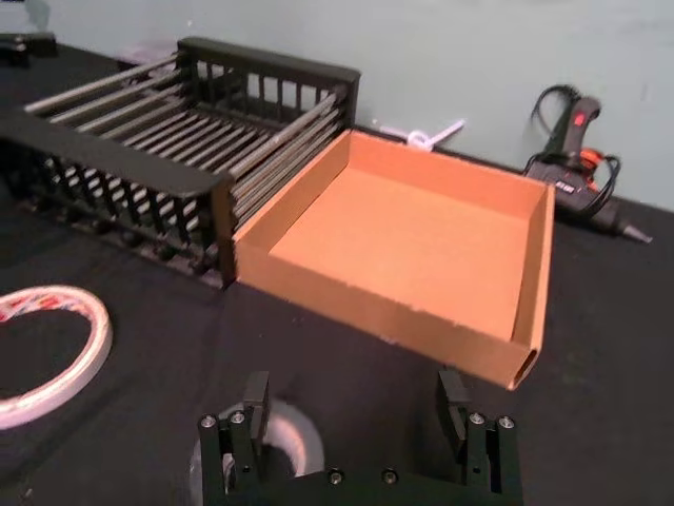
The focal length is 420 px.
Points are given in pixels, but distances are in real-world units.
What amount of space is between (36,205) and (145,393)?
8.36 inches

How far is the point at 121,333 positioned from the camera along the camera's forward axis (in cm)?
25.9

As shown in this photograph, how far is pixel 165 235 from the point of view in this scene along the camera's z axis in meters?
0.303

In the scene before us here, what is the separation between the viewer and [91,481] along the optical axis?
0.195m

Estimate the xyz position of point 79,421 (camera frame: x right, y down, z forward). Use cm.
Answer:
(-13.7, 8.5, 21.6)

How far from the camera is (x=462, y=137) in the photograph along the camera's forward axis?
1.588 ft

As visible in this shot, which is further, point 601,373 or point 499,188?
point 499,188

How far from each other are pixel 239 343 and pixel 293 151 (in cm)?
16.7

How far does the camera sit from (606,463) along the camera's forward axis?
0.220m

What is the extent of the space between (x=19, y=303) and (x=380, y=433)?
239 mm

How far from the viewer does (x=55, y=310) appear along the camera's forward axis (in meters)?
0.268

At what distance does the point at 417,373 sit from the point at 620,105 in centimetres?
34.0

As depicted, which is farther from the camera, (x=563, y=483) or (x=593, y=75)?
(x=593, y=75)

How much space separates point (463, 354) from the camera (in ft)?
0.823

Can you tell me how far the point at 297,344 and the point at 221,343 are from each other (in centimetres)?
4.7

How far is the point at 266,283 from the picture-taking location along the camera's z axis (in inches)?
11.42

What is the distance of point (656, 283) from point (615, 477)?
7.60 inches

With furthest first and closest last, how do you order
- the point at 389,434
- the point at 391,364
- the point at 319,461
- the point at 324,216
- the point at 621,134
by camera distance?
the point at 621,134 > the point at 324,216 > the point at 391,364 > the point at 389,434 > the point at 319,461

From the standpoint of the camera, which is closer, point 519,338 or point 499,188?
point 519,338

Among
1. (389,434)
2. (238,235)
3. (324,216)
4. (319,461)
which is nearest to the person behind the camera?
(319,461)

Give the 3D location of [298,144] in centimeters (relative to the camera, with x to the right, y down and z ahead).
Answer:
(-3.4, -9.6, 34.9)

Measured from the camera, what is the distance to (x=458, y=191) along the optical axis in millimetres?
407

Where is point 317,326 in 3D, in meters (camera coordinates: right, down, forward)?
(-0.015, 0.045, 0.276)
